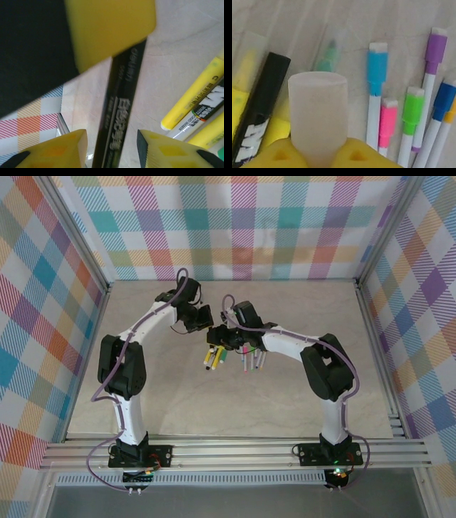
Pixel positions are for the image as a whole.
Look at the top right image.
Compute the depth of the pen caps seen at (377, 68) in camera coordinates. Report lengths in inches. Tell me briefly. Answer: Roughly 9.3 inches from the viewpoint.
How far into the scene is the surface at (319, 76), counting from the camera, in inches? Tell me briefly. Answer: Roughly 3.6 inches.
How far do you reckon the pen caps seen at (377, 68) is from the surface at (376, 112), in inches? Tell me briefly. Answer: roughly 1.5 inches
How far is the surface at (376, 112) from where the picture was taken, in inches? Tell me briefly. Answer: Looks like 9.9 inches.
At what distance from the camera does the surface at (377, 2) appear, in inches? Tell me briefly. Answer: The camera is 9.1 inches from the surface at (377, 2).
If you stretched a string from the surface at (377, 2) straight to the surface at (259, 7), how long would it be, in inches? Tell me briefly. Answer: 3.7 inches or so.
